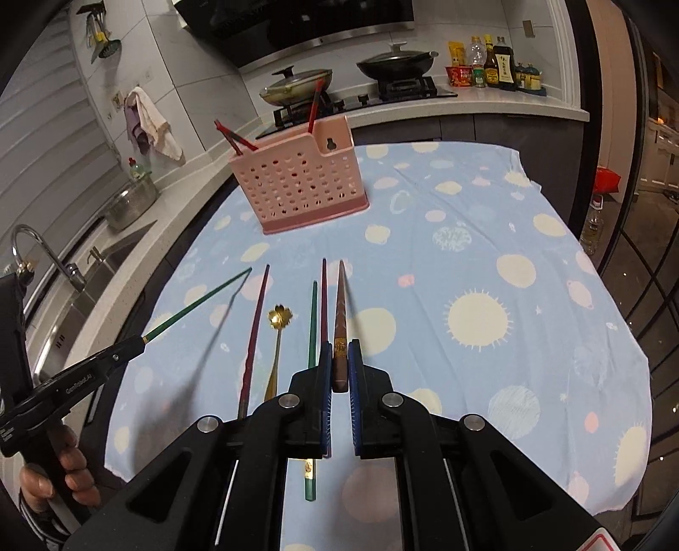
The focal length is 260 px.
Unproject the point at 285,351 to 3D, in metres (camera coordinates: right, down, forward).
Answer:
(-0.057, 0.069, 0.263)

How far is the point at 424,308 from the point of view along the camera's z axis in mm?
252

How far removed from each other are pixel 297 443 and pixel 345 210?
1.244 feet

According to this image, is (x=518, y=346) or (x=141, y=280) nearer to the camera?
(x=518, y=346)

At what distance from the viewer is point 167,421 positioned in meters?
0.230

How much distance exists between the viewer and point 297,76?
2.605 ft

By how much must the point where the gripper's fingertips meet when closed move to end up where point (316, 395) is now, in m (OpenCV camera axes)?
(-0.009, 0.000, -0.048)

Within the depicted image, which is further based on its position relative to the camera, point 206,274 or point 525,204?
point 206,274

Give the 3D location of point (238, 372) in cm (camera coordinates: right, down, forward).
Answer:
(-11.0, 9.4, 25.8)

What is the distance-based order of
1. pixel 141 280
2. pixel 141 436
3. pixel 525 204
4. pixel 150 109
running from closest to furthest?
1. pixel 141 436
2. pixel 525 204
3. pixel 141 280
4. pixel 150 109

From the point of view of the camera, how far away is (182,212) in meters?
0.536

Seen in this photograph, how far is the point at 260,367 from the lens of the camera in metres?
0.257

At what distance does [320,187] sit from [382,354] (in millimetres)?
261

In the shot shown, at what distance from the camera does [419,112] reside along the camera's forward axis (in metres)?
0.654

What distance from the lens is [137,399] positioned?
263mm

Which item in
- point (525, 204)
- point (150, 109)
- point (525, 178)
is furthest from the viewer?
point (150, 109)

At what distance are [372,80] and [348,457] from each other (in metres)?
1.439

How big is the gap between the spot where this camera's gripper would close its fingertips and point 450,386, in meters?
0.120

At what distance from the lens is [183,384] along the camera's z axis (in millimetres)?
264

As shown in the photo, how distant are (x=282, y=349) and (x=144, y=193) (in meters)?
0.880

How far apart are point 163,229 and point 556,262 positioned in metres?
0.709

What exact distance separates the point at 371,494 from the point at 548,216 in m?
0.404

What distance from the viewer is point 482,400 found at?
0.575ft

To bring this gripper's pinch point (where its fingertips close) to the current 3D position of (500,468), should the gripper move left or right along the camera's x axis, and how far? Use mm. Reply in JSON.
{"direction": "right", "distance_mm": 40}

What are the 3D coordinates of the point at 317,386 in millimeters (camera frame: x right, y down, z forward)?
(-8, 35, 86)

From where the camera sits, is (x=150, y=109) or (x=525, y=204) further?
(x=150, y=109)

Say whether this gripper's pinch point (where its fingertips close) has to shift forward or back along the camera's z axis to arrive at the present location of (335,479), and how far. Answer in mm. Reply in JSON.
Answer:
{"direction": "forward", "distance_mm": 35}
